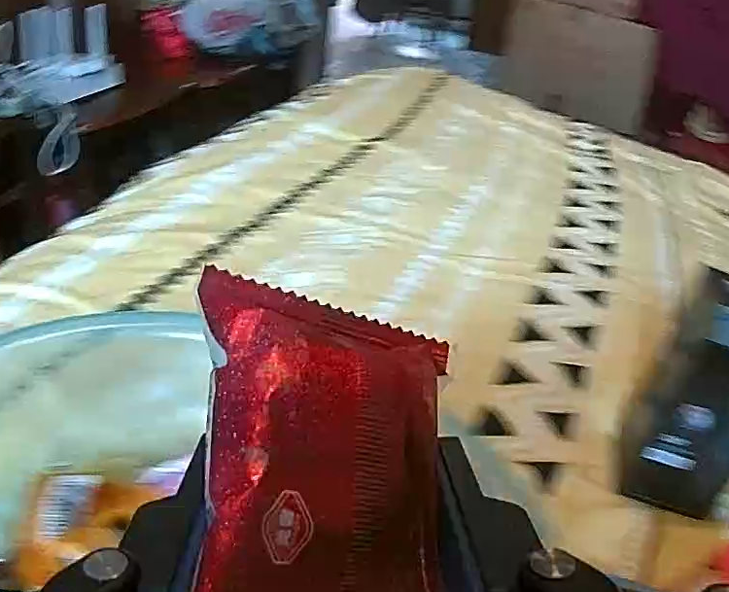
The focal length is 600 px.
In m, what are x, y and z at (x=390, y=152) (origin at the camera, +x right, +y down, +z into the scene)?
(0.040, -0.218, 0.889)

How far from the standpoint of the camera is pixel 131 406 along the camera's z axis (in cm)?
39.7

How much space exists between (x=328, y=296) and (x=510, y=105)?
34.42 inches

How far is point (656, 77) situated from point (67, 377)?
163.4cm

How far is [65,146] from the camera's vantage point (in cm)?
115.5

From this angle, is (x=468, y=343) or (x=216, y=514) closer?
(x=216, y=514)

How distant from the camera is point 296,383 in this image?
0.10 metres

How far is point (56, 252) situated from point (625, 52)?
153.2 centimetres

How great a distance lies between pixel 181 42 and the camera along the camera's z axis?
1.68 meters

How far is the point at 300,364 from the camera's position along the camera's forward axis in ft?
0.34

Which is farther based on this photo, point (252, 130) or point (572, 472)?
point (252, 130)

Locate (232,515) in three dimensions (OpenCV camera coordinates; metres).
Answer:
(-0.020, 0.034, 0.085)

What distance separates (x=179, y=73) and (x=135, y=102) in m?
0.27

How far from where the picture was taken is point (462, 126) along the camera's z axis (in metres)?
1.06

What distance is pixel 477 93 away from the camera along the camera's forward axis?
50.08 inches

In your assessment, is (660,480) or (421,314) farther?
(421,314)

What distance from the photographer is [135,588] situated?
0.07m

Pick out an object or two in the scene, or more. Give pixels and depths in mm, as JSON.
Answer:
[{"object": "shiny red snack packet", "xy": [321, 480], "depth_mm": 94}, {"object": "yellow patterned bedspread", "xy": [437, 198], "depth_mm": 792}]
